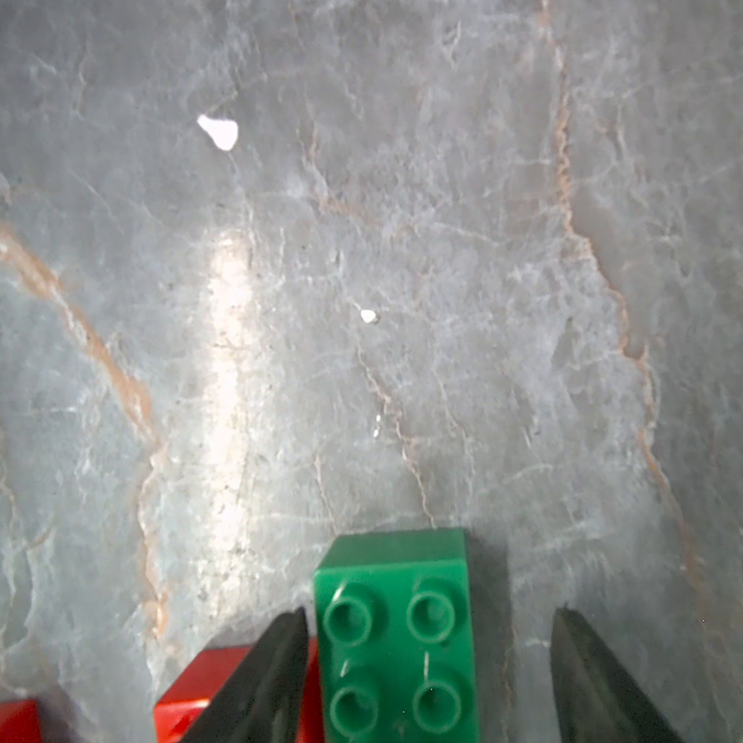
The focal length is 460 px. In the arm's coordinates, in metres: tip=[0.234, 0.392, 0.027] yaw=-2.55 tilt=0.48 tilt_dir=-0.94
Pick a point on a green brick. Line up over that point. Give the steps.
Green brick: pixel (396, 673)
Going straight down, the gripper lands at: (434, 635)
Offset right in the image: about -0.007 m
Offset up in the image: about -0.004 m
Image right, in the arm's axes = (cos(yaw), sin(yaw)) = (cos(-2.55), sin(-2.55)) = (-0.830, -0.558)
Image up, in the arm's axes = (-sin(yaw), cos(yaw)) = (0.558, -0.830)
Move = offset right * image right + offset up * image up = -0.007 * (-0.830, -0.558) + (-0.004) * (0.558, -0.830) = (0.004, 0.007) m
New position = tip + move = (0.234, 0.392) + (0.004, 0.007) = (0.238, 0.399) m
Length of the move = sqrt(0.004^2 + 0.007^2) = 0.008 m
Already lined up (within 0.02 m)? 0.008 < 0.02, so yes
